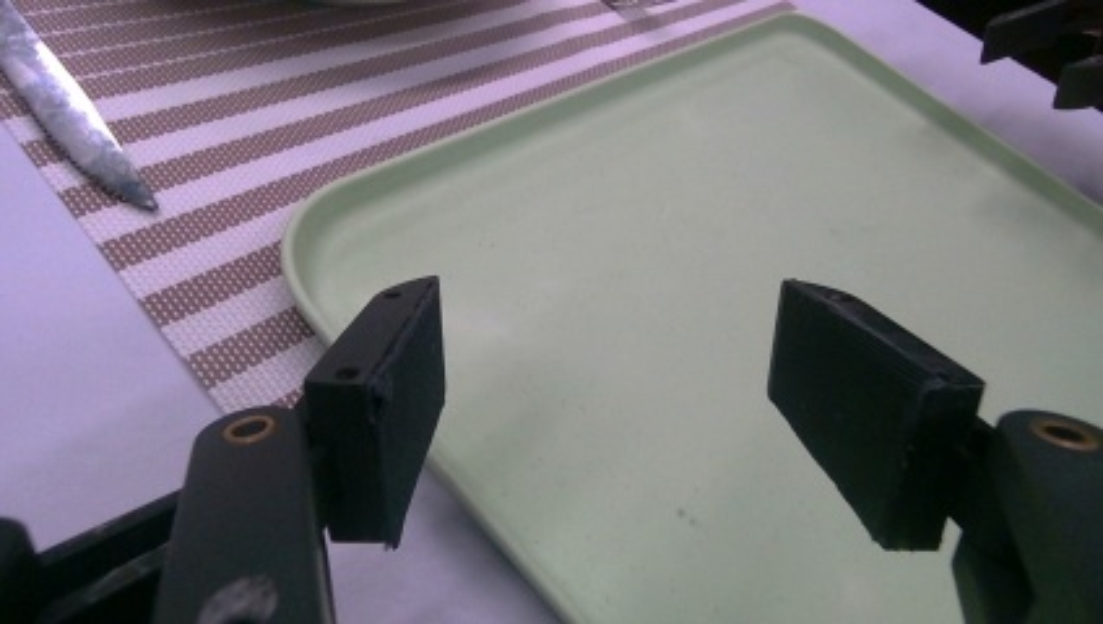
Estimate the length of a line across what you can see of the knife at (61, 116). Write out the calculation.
True span ~ 1.6 cm
Edges: (45, 129), (86, 98)
Apparent span = sqrt((86 - 45)**2 + (129 - 98)**2) = 51 px
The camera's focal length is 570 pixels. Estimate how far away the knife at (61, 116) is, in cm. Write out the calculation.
Distance = focal length * true span / apparent span = 570 * 1.6 / 51 = 17.9 cm
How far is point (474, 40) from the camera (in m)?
0.27
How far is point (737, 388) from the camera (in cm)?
18.5
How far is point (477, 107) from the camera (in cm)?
23.6
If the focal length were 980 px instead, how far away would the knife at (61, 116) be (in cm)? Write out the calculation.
Distance = focal length * true span / apparent span = 980 * 1.6 / 51 = 30.7 cm
